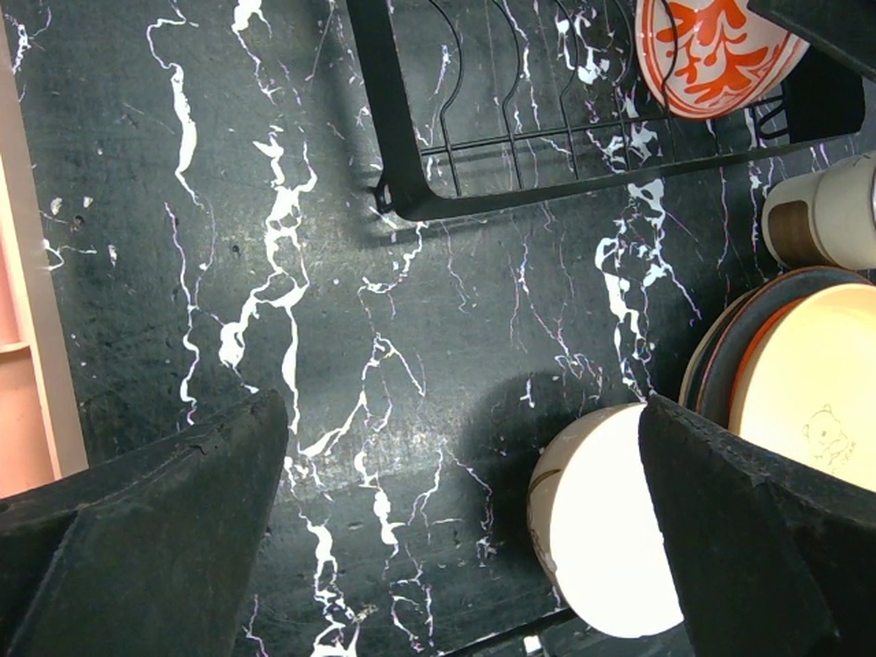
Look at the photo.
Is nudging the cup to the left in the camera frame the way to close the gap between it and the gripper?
yes

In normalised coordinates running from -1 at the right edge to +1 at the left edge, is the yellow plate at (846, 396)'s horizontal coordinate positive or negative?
negative

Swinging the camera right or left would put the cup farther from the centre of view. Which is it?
left

